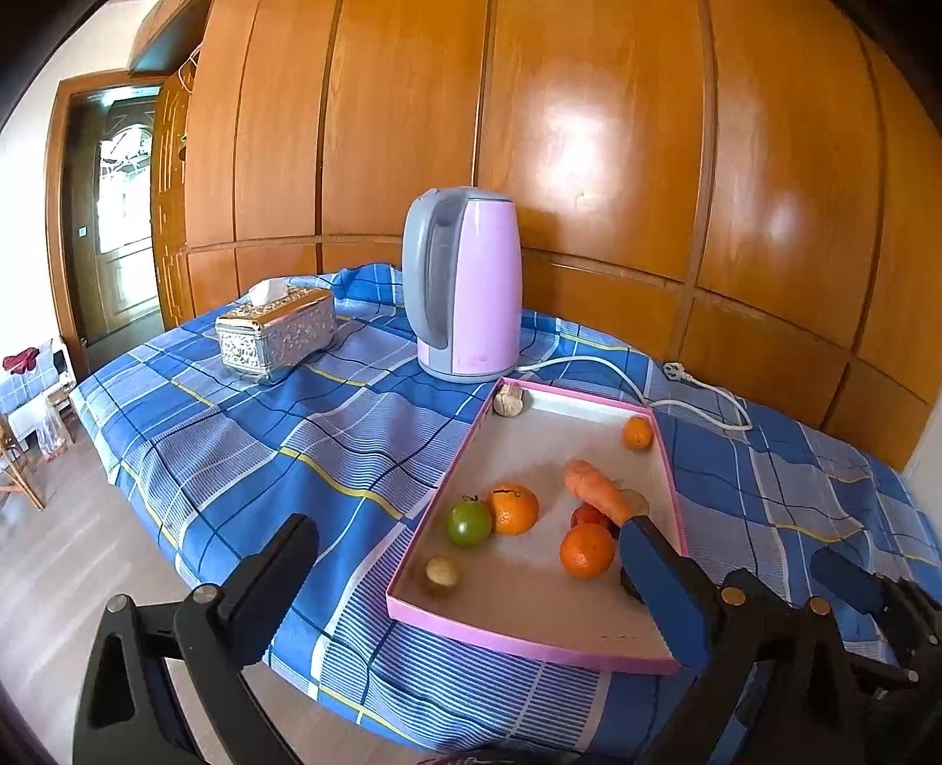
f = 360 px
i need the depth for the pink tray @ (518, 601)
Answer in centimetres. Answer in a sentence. The pink tray @ (518, 601) has a depth from the camera of 21.0 cm.
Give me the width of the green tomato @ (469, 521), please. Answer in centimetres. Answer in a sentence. The breadth of the green tomato @ (469, 521) is about 3.2 cm.
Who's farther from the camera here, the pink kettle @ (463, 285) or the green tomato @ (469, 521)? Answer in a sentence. Of the pink kettle @ (463, 285) and the green tomato @ (469, 521), the one sitting further away is the pink kettle.
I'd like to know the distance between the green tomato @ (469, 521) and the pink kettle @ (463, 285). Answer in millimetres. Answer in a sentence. The direct distance between the green tomato @ (469, 521) and the pink kettle @ (463, 285) works out to 273 mm.
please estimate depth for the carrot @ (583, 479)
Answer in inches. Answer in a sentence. The distance from the camera to the carrot @ (583, 479) is 10.7 in.
